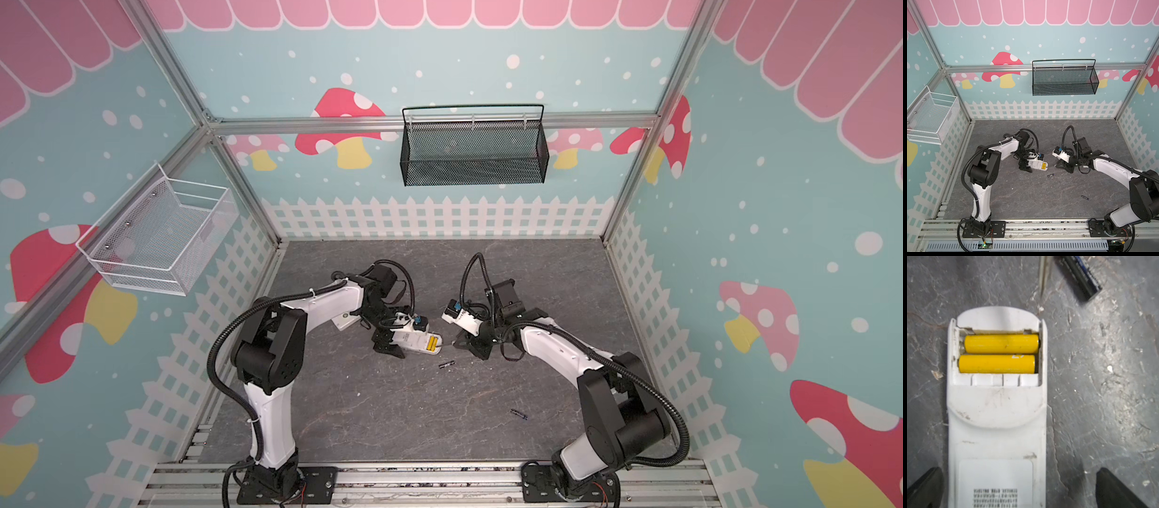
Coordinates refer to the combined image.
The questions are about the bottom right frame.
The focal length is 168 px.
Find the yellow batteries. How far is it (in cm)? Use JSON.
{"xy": [1000, 344], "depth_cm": 9.5}
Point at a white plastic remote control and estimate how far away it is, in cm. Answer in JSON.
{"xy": [996, 435], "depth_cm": 9.2}
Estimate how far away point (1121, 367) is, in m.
0.109
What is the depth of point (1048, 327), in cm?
11.0
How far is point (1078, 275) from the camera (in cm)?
10.3
